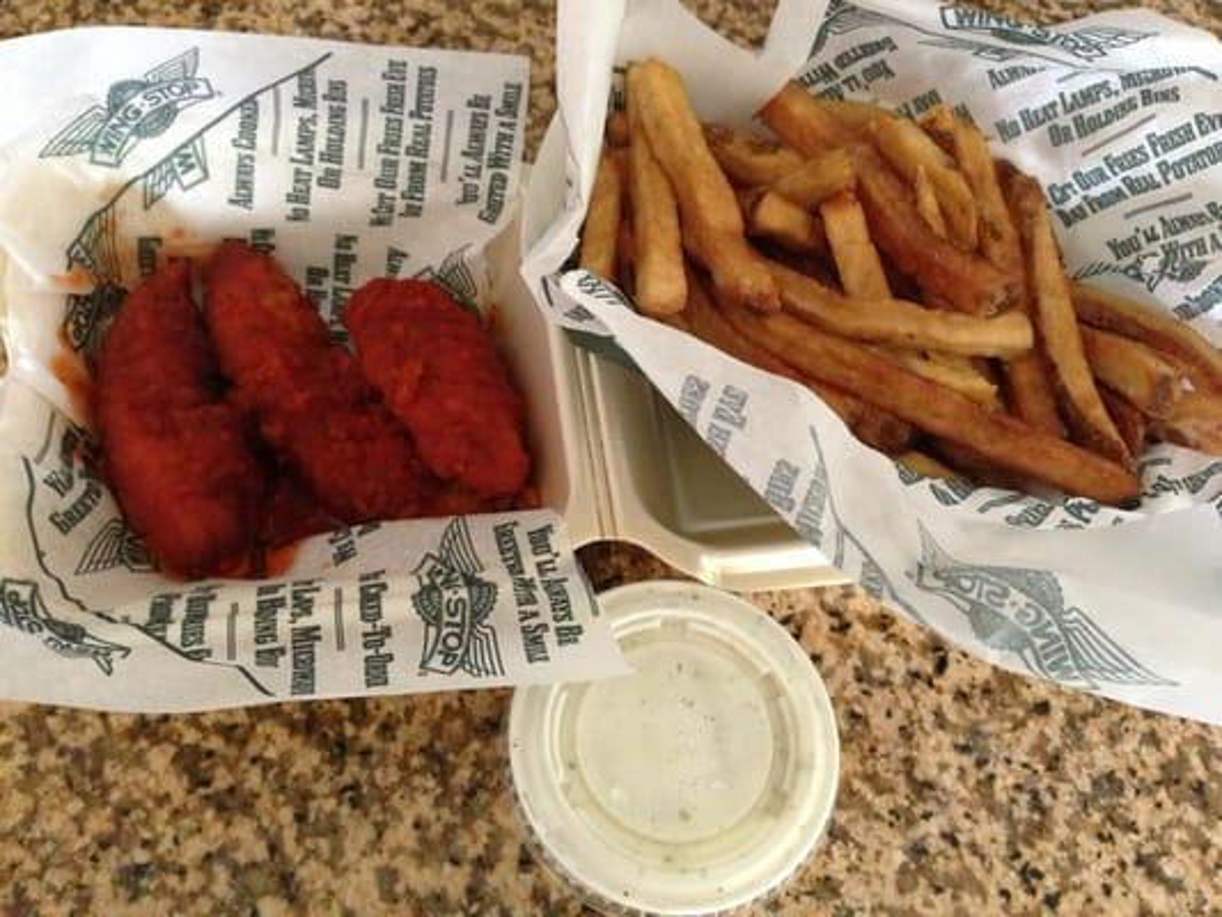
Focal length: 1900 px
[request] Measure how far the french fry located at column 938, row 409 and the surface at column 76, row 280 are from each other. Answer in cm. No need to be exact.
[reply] About 22 centimetres.
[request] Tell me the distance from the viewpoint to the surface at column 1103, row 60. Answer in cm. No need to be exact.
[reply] About 50 centimetres.
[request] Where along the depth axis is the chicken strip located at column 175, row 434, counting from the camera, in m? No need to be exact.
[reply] About 0.47 metres.
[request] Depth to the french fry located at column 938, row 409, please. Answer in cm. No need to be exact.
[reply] About 44 centimetres.
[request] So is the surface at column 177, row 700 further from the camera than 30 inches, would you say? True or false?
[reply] False.
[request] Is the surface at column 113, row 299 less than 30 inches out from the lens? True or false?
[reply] True.
